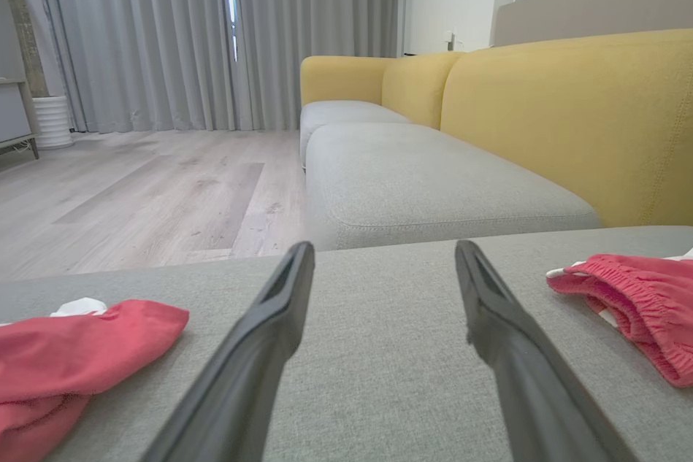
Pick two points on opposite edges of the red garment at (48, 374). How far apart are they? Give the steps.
Actual span ≈ 6.5 cm
Opposite edges: (39, 318), (60, 439)
Span in pixels = √((60 − 39)² + (439 − 318)²) = 123 px
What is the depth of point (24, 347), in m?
0.172
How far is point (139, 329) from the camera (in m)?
0.229
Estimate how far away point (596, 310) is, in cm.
30.2
